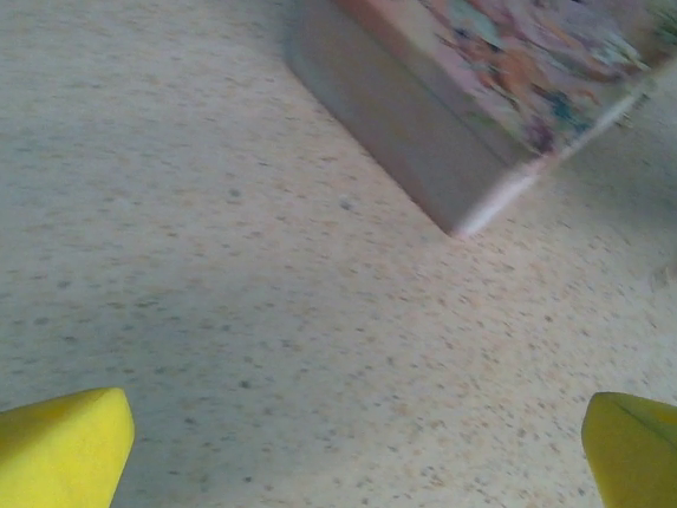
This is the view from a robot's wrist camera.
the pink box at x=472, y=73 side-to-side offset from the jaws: right 5.4 cm
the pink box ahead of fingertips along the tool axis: 16.6 cm
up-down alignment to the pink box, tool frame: up 4.6 cm
